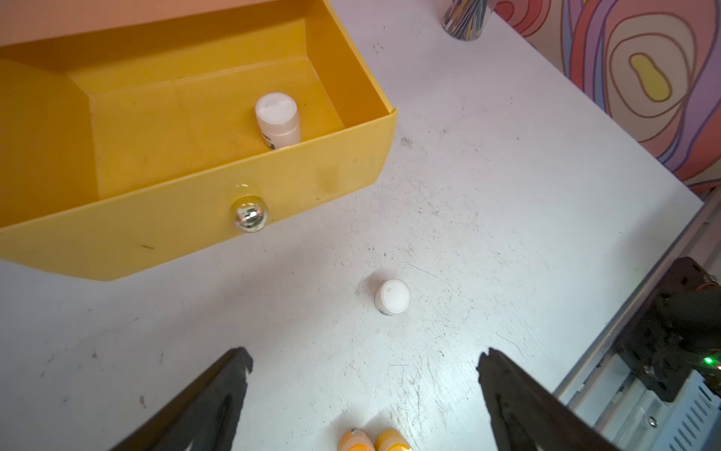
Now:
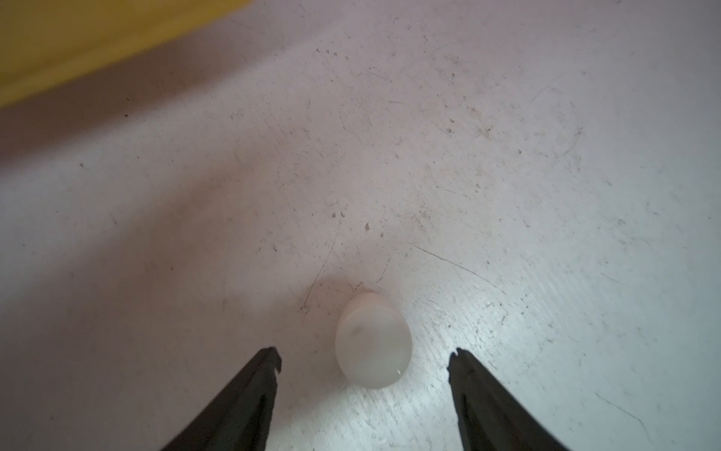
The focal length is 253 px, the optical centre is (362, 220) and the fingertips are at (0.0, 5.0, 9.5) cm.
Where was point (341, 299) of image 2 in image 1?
[374, 288]
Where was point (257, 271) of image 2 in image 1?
[334, 274]
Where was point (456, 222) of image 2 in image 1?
[425, 253]
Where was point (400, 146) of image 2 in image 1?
[398, 218]
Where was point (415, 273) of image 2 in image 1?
[408, 276]
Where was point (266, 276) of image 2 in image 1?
[338, 276]
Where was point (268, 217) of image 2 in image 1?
[338, 249]
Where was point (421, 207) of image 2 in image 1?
[409, 246]
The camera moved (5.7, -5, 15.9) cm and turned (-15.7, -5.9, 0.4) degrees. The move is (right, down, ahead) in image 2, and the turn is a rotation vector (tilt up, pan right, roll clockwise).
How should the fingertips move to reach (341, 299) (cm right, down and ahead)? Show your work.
In image 1: (374, 288)
Lens distortion: small
With the camera's turn undone = (374, 288) rotated by (15.7, 5.9, -0.4) degrees = (400, 217)
Parallax in y = 217 − 299 = -82 px
Pixels from centre = 217 − 220 = -3 px
Depth = (focal length × move down − pixels from centre × move ahead) / parallax = (253 × (-5) − (-3) × 15.9) / (-82) = (-1265 − (-47.7)) / (-82) = -1217.3 / (-82) = 14.8 cm
Right of the camera ≈ -1.2 cm
Down from the camera ≈ 4.3 cm
Offset = (right, down, depth) − fingertips = (-1.2, 4.3, 14.8) − (0.0, 5.0, 9.5) = (-1.2, -0.7, 5.3) cm
Between the fingers? no
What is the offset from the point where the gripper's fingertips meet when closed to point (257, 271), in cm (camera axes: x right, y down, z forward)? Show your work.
In image 1: (334, 274)
Lens distortion: small
With the camera's turn undone = (334, 274) rotated by (15.7, 5.9, -0.4) degrees = (361, 204)
Parallax in x = 361 − 257 = 104 px
Pixels from centre = 361 − 362 = -1 px
Depth = (focal length × move right − pixels from centre × move ahead) / parallax = (253 × 5.7 − (-1) × 15.9) / 104 = (1442.1 − (-15.9)) / 104 = 1458 / 104 = 14.0 cm
Right of the camera ≈ -5.8 cm
Down from the camera ≈ 2.6 cm
Offset = (right, down, depth) − fingertips = (-5.8, 2.6, 14.0) − (0.0, 5.0, 9.5) = (-5.8, -2.4, 4.5) cm
Between the fingers? no
